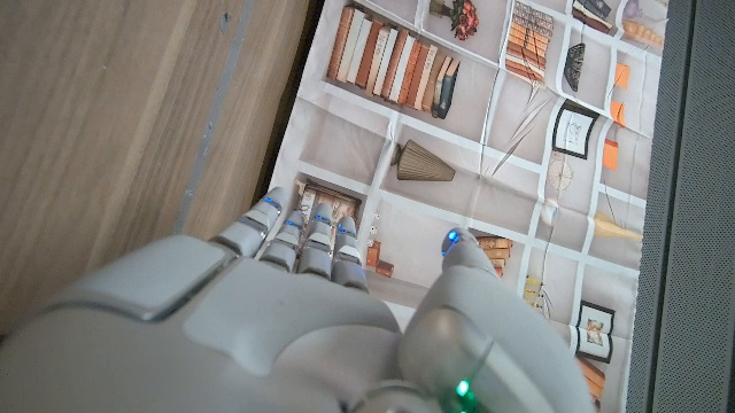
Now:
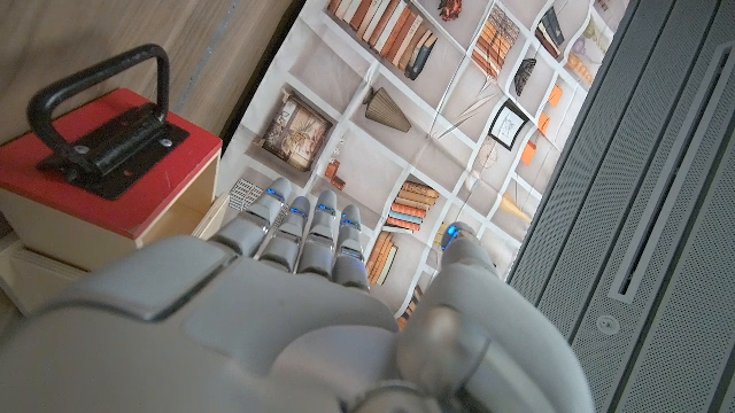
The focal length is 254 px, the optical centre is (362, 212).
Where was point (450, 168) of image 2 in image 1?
[518, 205]
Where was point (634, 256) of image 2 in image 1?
out of view
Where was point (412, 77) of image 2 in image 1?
[442, 115]
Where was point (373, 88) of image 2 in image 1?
[400, 144]
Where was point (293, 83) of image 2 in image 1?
[306, 170]
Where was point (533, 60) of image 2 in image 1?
[580, 45]
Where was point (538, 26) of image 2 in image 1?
[573, 6]
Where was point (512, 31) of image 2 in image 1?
[545, 22]
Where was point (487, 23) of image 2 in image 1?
[513, 24]
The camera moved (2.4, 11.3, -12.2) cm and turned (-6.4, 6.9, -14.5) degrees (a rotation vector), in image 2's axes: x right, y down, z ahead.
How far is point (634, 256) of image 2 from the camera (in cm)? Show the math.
Same point in image 1: out of view, so can't triangulate
Depth ≈ 109.0 cm
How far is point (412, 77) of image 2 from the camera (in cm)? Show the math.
Same point in image 1: (442, 115)
Lens distortion: small, but non-square pixels can throw off triangulation
Depth ≈ 64.4 cm
